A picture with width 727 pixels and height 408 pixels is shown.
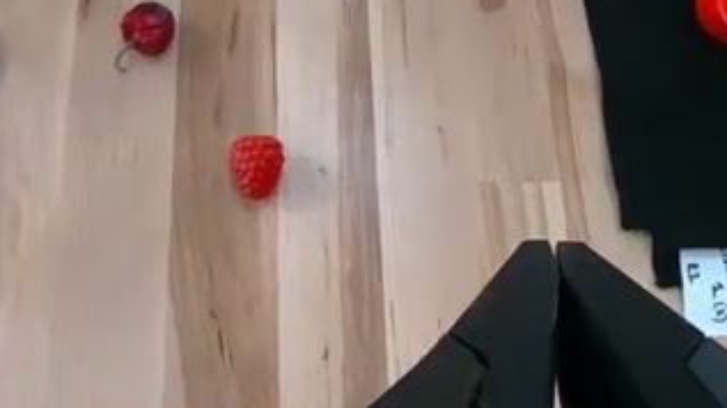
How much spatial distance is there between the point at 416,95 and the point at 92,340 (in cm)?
17.2

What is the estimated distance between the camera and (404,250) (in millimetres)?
337

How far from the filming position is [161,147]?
34.4 cm

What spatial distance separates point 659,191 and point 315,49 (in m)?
0.180

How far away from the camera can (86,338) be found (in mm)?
320

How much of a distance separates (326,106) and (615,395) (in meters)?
0.294

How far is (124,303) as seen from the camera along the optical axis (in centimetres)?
32.4

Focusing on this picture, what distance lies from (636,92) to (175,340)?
242mm

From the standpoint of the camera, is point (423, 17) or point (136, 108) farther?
point (423, 17)

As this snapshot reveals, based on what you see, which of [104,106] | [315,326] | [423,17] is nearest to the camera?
[315,326]

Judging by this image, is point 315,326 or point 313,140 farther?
point 313,140

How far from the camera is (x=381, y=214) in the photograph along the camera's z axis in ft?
1.119

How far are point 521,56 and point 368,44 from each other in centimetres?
7.8

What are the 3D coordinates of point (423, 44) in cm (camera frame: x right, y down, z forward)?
(3.0, -7.9, 36.7)

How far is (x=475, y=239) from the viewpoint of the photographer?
1.116ft

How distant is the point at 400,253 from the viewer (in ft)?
1.103

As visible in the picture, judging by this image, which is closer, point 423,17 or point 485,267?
point 485,267

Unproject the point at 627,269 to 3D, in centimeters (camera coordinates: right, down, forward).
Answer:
(12.5, 3.1, 34.0)

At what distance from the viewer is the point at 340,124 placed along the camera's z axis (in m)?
0.352

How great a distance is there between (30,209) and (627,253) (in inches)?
10.24

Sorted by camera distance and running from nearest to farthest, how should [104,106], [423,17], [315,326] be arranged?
[315,326] → [104,106] → [423,17]

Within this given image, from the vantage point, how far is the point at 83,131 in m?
0.344

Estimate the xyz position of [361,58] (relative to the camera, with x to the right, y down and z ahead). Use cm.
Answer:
(0.0, -7.1, 36.3)
